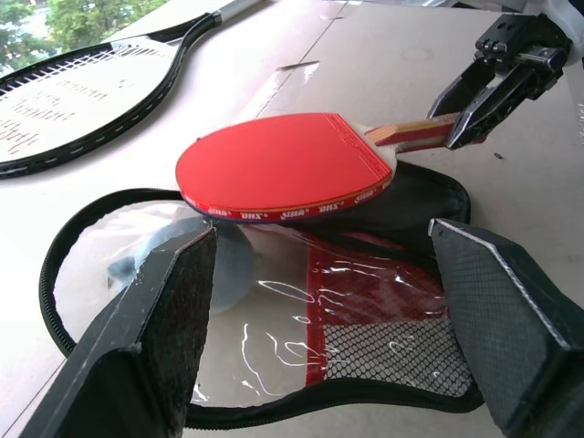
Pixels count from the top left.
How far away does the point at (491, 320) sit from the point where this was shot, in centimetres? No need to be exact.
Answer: 7 centimetres
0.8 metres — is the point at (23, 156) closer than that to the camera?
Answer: Yes
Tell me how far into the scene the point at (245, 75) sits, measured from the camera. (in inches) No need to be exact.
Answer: 20 inches
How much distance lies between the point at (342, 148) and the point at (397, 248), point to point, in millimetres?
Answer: 90 millimetres
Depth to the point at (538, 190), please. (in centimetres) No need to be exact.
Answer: 33 centimetres
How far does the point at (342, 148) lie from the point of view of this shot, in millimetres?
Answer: 286 millimetres
